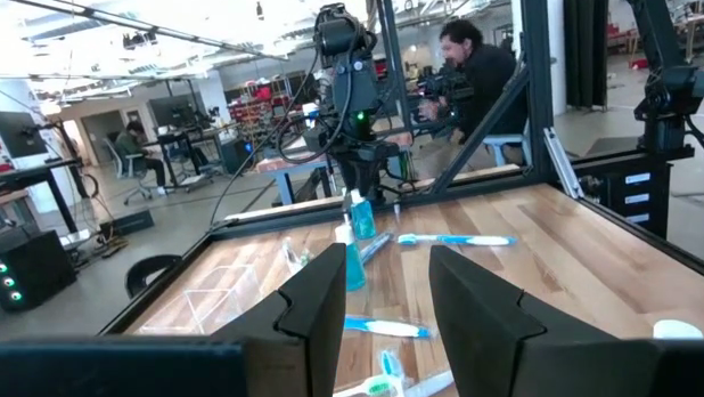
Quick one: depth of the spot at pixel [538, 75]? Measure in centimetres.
Roughly 68 centimetres
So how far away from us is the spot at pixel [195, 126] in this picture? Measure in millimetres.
Roughly 4946 millimetres
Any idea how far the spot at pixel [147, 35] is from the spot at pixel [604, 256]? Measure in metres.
Roughly 5.53 metres
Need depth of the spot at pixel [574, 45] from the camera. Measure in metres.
Roughly 4.51 metres
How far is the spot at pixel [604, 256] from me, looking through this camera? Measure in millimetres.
Roughly 457 millimetres
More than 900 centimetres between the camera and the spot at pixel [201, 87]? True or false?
False
